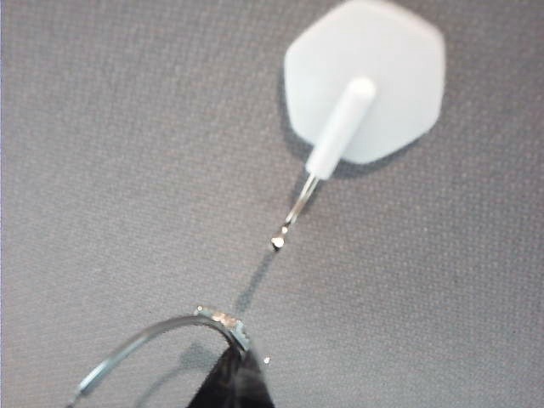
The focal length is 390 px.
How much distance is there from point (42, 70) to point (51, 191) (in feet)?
0.103

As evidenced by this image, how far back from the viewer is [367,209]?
8.8 cm

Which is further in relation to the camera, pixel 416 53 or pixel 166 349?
pixel 166 349

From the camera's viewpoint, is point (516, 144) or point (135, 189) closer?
point (516, 144)

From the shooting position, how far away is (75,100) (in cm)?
8.7

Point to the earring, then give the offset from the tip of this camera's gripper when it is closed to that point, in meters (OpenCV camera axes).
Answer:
(144, 337), offset (-0.032, 0.004, 0.023)

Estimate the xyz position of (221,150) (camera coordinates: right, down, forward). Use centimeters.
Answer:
(-1.3, -1.2, 8.7)

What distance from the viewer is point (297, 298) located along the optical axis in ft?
0.341

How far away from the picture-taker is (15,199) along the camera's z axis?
4.10 inches

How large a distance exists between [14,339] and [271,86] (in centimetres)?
12.6

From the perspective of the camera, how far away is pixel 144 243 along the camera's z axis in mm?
104

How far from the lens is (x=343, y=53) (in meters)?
0.071

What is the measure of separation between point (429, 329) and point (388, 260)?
0.96 inches

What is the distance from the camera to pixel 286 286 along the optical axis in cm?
10.2

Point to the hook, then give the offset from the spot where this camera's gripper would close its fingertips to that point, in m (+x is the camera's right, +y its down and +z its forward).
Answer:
[293,213], offset (0.013, -0.035, -0.005)

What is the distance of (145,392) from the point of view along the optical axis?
136mm

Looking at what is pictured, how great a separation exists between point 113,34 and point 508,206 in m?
0.090

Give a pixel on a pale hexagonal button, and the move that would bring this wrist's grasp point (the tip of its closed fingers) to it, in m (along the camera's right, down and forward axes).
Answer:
(399, 69), offset (0.031, -0.061, -0.025)

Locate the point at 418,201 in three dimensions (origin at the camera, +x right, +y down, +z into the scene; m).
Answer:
(0.031, 0.000, 0.085)
